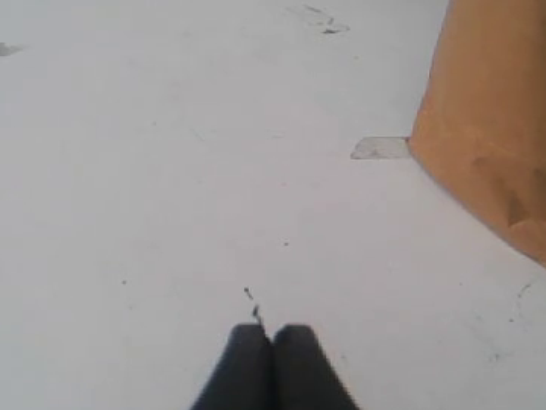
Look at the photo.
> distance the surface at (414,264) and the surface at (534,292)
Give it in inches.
Straight line: 2.1 in.
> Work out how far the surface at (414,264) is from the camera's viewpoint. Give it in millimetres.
It's roughly 346 mm from the lens.
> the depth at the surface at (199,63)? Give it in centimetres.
Depth: 48.8 cm.
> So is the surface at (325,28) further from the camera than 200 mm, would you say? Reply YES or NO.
YES
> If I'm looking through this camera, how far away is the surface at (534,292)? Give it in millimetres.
I'd estimate 335 mm.
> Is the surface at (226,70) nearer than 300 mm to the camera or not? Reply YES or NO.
NO
